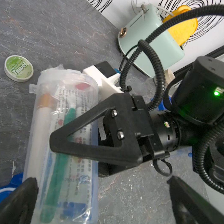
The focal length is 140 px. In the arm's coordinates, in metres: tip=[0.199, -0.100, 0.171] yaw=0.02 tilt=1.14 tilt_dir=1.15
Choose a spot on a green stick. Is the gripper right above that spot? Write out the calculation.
Green stick: pixel (60, 157)
Where the gripper would land: (70, 181)
Error right in the picture ≈ -0.010 m
Error up in the picture ≈ 0.018 m
Picture right, in the arm's axes = (cos(yaw), sin(yaw)) = (cos(0.02), sin(0.02)) = (1.000, 0.020)
Picture up, in the arm's axes = (-sin(yaw), cos(yaw)) = (-0.020, 1.000)
Move = error right · picture right + error up · picture up = -0.010 · (1.000, 0.020) + 0.018 · (-0.020, 1.000) = (-0.010, 0.018) m
Goal = tip + move = (0.199, -0.100) + (-0.010, 0.018) = (0.189, -0.082) m
Length of the move = √((-0.010)² + 0.018²) = 0.021 m
Lined up (within 0.02 m)? 0.021 ≥ 0.02, so no
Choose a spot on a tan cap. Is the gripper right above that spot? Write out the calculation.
Tan cap: pixel (45, 101)
Where the gripper would land: (70, 181)
Error right in the picture ≈ -0.026 m
Error up in the picture ≈ 0.073 m
Picture right, in the arm's axes = (cos(yaw), sin(yaw)) = (cos(0.02), sin(0.02)) = (1.000, 0.020)
Picture up, in the arm's axes = (-sin(yaw), cos(yaw)) = (-0.020, 1.000)
Move = error right · picture right + error up · picture up = -0.026 · (1.000, 0.020) + 0.073 · (-0.020, 1.000) = (-0.027, 0.072) m
Goal = tip + move = (0.199, -0.100) + (-0.027, 0.072) = (0.172, -0.028) m
Length of the move = √((-0.027)² + 0.072²) = 0.077 m
Lined up (within 0.02 m)? 0.077 ≥ 0.02, so no
